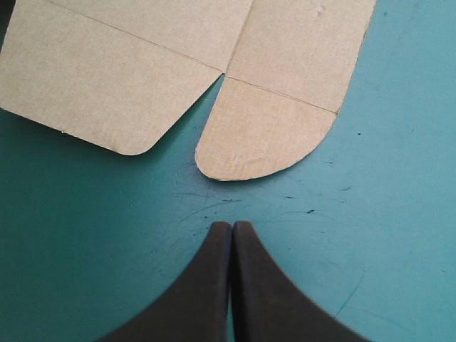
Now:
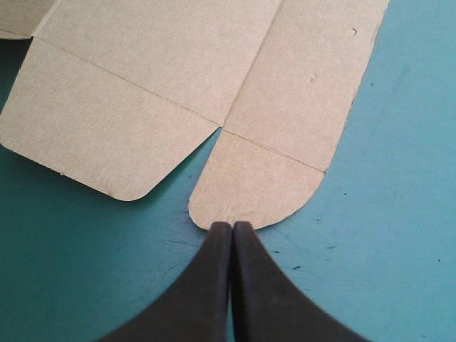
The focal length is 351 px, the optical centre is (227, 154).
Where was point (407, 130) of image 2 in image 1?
[425, 62]
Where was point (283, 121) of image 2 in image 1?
[289, 61]
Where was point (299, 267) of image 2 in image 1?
[313, 211]
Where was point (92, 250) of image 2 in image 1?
[102, 206]
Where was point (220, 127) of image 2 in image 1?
[223, 74]
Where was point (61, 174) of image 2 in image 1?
[62, 132]
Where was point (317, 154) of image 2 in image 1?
[328, 95]
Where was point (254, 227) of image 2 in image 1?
[265, 174]
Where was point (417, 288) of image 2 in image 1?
[436, 225]
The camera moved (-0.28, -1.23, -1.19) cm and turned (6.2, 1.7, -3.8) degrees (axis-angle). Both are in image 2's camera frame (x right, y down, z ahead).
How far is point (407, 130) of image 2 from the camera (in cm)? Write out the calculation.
Match in image 1: (425, 62)
Lens distortion: small
Without the rotation = (425, 62) rotated by (-6.2, -1.7, 3.8) degrees = (412, 115)
Shift in y = 115 − 130 = -15 px
Pixels from centre = 115 − 154 = -39 px
Depth = (focal length × move down − pixels from centre × move ahead) / shift = (351 × (-1.23) − (-39) × (-1.19)) / (-15) = (-431.73 − 46.41) / (-15) = -478.14 / (-15) = 31.9 cm
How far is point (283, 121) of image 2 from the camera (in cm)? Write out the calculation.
Match in image 1: (289, 61)
Lens distortion: small
Without the rotation = (289, 61) rotated by (-6.2, -1.7, 3.8) degrees = (282, 105)
Shift in y = 105 − 121 = -16 px
Pixels from centre = 105 − 154 = -49 px
Depth = (focal length × move down − pixels from centre × move ahead) / shift = (351 × (-1.23) − (-49) × (-1.19)) / (-16) = (-431.73 − 58.31) / (-16) = -490.04 / (-16) = 30.6 cm
